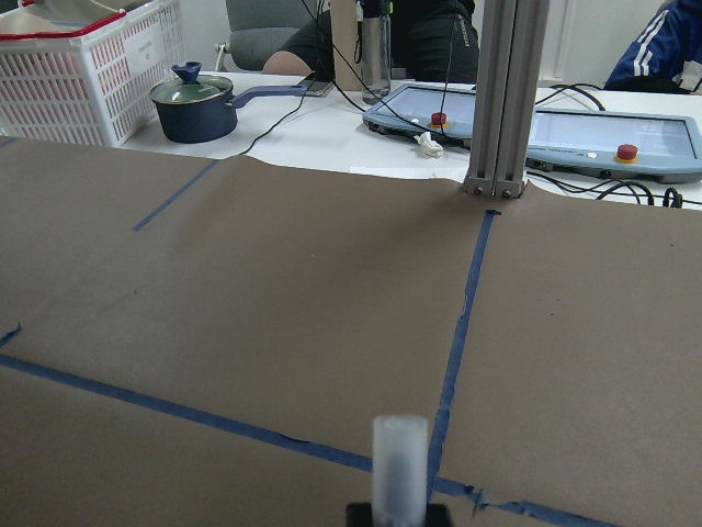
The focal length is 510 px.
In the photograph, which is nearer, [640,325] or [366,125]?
[640,325]

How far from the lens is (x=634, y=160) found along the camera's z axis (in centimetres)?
81.5

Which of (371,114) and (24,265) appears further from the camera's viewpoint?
(371,114)

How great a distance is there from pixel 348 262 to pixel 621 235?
29.4cm

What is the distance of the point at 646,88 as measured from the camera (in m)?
1.292

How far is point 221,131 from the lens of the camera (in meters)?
1.060

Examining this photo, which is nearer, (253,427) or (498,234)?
(253,427)

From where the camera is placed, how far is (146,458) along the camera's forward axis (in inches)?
14.34

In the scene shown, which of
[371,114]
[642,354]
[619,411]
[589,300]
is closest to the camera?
[619,411]

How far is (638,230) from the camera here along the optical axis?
21.64 inches

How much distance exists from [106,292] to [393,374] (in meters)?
0.311

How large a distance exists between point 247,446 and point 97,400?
0.456 ft

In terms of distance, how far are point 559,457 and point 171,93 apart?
0.978m

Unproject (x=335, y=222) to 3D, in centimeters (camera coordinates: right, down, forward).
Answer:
(-2.0, -4.7, 60.0)

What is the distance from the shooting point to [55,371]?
437 mm

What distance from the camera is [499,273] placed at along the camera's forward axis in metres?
0.506

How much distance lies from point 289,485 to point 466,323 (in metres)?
0.207

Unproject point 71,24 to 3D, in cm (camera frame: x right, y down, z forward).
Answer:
(-62.0, -52.4, 111.5)

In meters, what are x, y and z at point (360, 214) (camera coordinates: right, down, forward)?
(0.010, -0.057, 0.610)

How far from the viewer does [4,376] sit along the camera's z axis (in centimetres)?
43.6

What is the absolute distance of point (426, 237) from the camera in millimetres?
563

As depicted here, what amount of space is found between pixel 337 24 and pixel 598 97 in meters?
0.595

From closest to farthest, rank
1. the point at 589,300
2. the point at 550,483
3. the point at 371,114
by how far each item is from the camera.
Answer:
the point at 550,483, the point at 589,300, the point at 371,114
